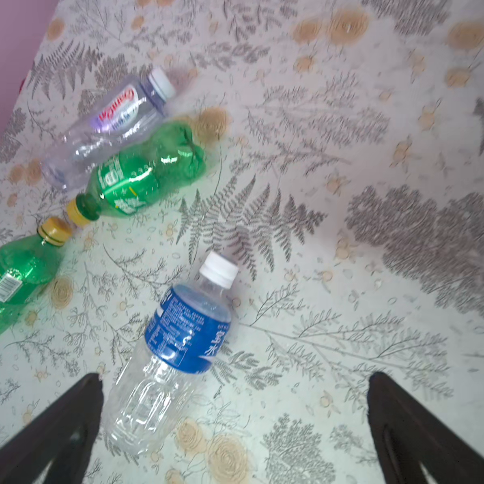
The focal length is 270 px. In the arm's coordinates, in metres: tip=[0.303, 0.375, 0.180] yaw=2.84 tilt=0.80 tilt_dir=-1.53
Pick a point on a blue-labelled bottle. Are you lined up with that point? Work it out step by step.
Blue-labelled bottle: pixel (187, 330)
Spot straight below the gripper: (292, 346)
Error right in the image: about -0.070 m
Error up in the image: about 0.015 m
Image right, in the arm's axes = (cos(yaw), sin(yaw)) = (cos(2.84), sin(2.84)) = (-0.955, 0.297)
Image up, in the arm's axes = (-sin(yaw), cos(yaw)) = (-0.297, -0.955)
Move = error right * image right + error up * image up = -0.070 * (-0.955, 0.297) + 0.015 * (-0.297, -0.955) = (0.062, -0.035) m
Target = tip + move = (0.303, 0.375) + (0.062, -0.035) = (0.365, 0.340) m
Distance to move = sqrt(0.062^2 + (-0.035)^2) = 0.071 m
Lined up (within 0.02 m)? 0.071 >= 0.02, so no
